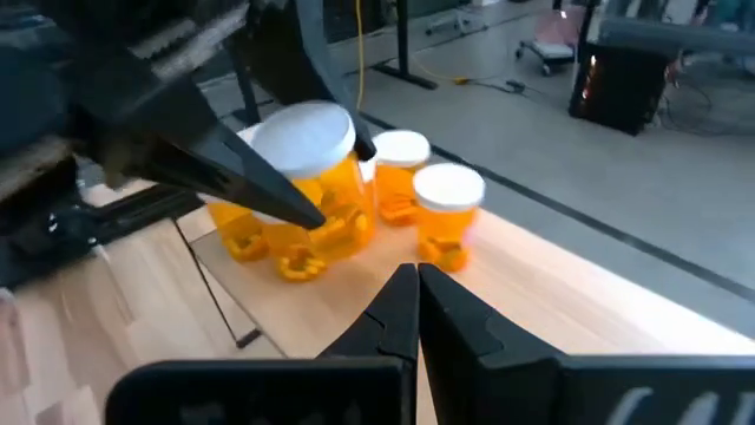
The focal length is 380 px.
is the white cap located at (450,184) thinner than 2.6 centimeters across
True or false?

False

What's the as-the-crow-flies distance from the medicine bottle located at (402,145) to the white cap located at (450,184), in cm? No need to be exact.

6

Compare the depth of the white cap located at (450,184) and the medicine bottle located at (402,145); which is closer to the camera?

white cap

